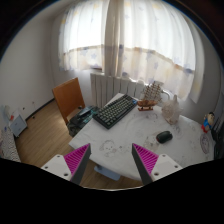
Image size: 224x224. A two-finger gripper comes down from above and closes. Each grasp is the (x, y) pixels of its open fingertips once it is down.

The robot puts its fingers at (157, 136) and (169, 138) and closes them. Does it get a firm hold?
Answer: No

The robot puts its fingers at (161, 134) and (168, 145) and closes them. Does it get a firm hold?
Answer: No

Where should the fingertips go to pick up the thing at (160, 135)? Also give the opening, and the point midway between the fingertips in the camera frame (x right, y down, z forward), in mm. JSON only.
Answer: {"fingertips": [[160, 132], [167, 142]], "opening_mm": 87, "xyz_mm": [312, 154, 442]}

